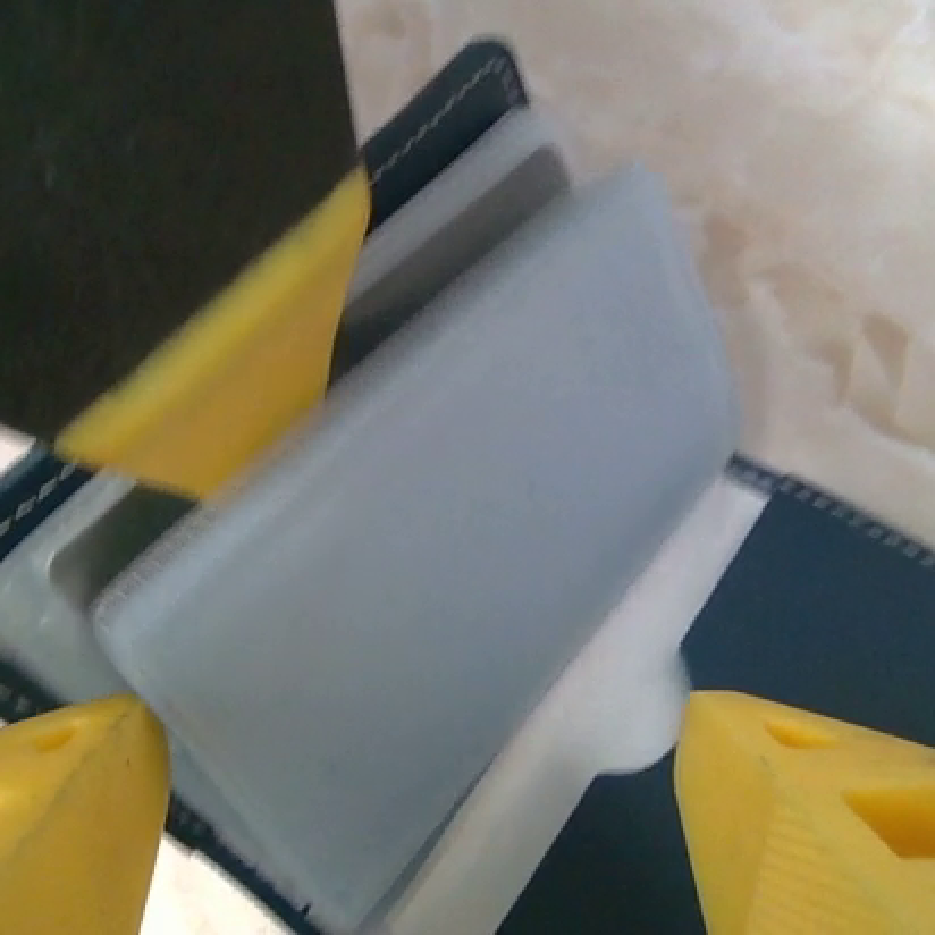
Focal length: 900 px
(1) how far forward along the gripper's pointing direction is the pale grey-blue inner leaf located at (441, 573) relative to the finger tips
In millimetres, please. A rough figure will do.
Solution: 19 mm.
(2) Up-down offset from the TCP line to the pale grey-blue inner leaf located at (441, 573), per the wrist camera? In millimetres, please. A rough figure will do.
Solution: 7 mm up.
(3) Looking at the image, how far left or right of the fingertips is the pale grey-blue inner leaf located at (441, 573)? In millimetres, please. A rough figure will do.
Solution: 2 mm to the right.
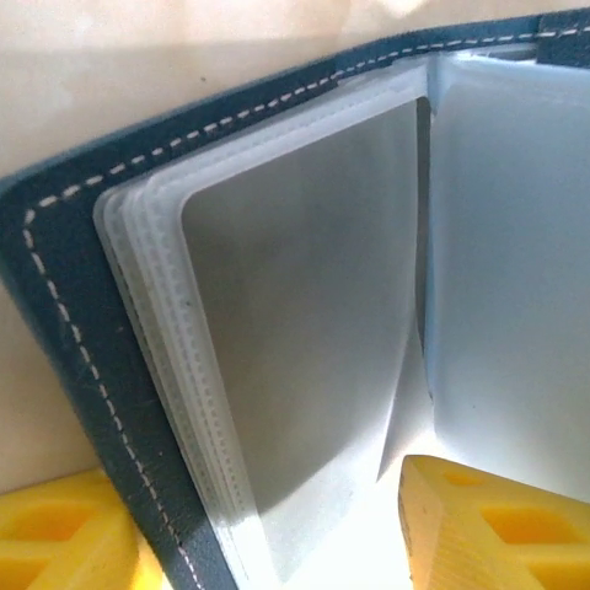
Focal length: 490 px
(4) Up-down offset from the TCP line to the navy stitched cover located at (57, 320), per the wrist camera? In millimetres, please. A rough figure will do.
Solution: 43 mm up.
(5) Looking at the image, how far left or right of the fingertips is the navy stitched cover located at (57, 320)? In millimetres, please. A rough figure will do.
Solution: 28 mm to the left.
